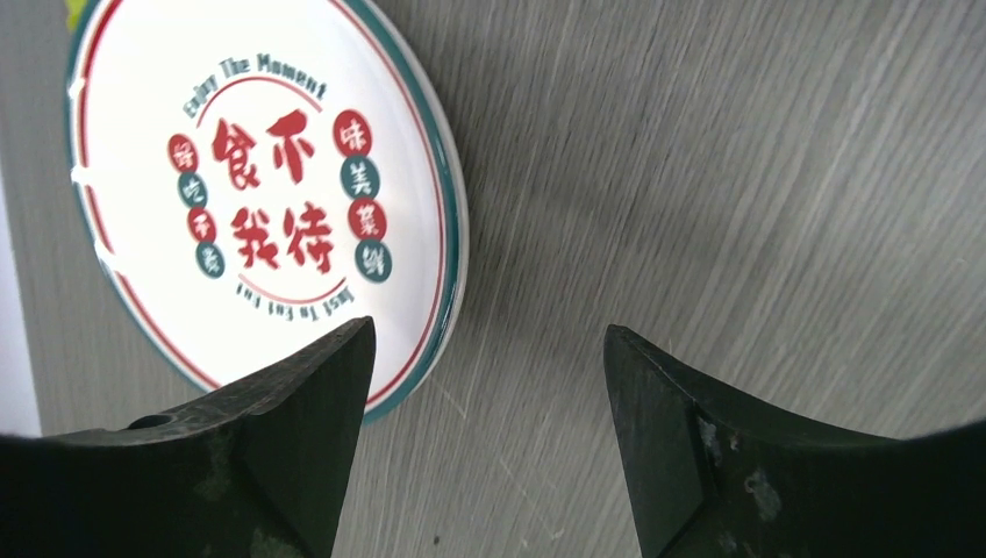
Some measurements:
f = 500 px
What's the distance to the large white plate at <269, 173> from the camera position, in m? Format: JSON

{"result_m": 0.211}

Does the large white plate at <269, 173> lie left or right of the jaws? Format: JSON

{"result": "left"}

